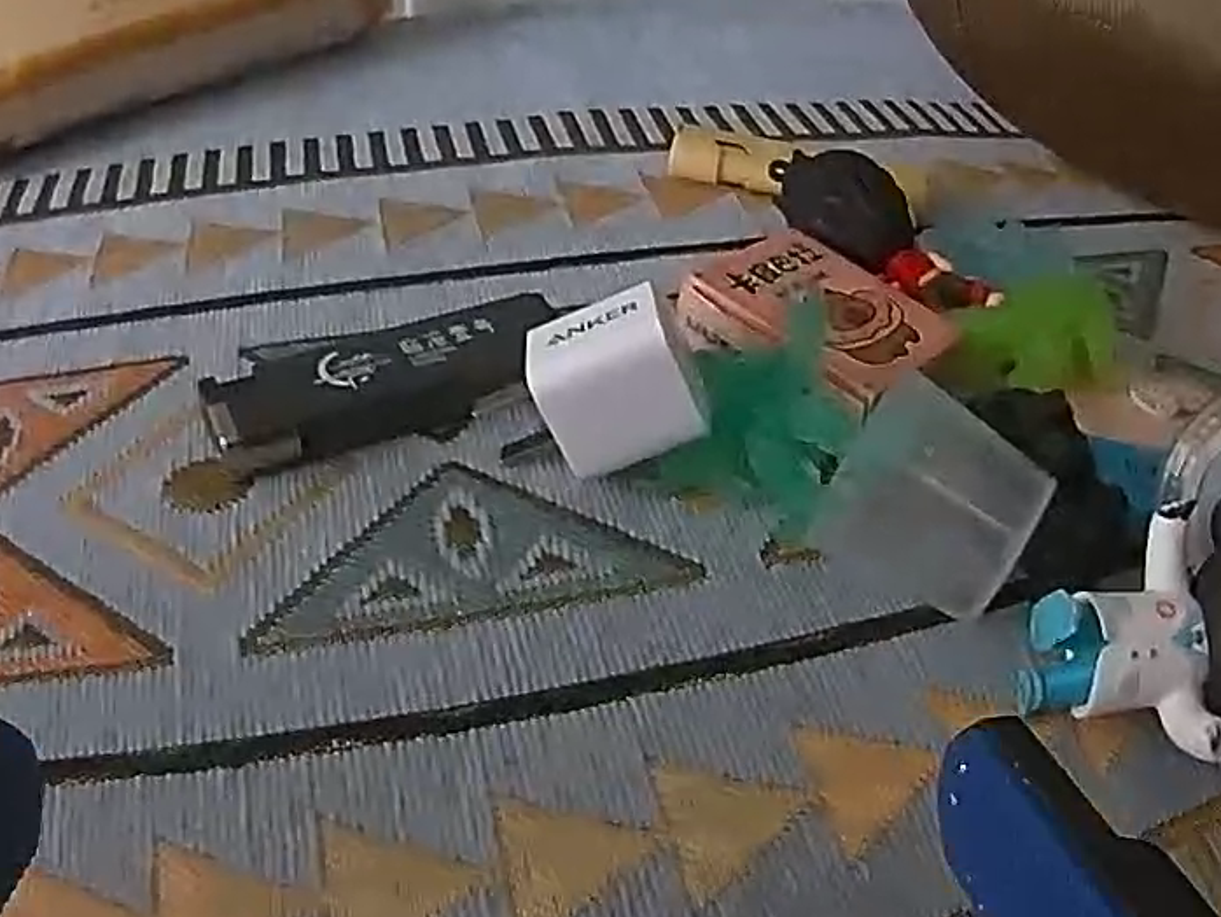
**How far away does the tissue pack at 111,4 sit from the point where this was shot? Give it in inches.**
approximately 12.5 inches

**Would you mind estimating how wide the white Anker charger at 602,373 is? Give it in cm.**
approximately 3.0 centimeters

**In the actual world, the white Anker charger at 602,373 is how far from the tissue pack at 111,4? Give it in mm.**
approximately 223 millimeters

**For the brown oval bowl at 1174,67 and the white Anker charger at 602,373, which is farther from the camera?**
the brown oval bowl

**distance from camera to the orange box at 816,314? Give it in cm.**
approximately 23.2 centimeters

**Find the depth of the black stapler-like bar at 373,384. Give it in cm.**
approximately 22.4 centimeters

